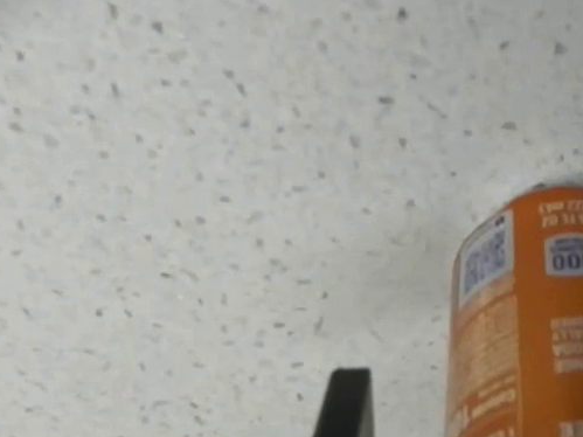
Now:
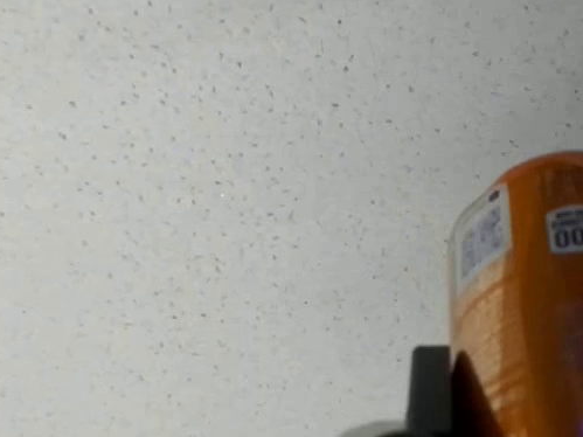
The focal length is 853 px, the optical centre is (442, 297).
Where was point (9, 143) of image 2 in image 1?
out of view
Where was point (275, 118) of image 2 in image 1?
[258, 141]
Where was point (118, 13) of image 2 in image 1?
out of view
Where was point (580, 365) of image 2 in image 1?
moved
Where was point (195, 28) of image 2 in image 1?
out of view
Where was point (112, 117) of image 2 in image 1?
out of view
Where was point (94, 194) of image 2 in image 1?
out of view
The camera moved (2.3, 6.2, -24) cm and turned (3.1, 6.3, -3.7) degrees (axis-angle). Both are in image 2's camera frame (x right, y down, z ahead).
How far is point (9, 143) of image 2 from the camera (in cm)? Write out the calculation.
In image 1: out of view, so can't triangulate
Depth by eye: about 43.8 cm
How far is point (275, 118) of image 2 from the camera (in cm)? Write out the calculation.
In image 1: (258, 141)
Lens distortion: small
Corrected for the turn = (258, 141) rotated by (-3.1, -6.3, 3.7) degrees = (169, 170)
Parallax in x = 169 - 275 = -106 px
Pixels from centre = 169 - 442 = -273 px
Depth = (focal length * move right - pixels from centre * move ahead) / parallax = (853 * 2.3 - (-273) * (-24)) / (-106) = (1961.9 - 6552) / (-106) = -4590.1 / (-106) = 43.3 cm
